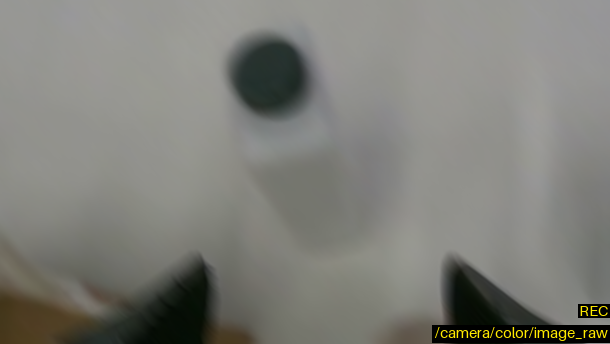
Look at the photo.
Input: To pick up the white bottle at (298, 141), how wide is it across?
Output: Somewhere near 4.5 centimetres.
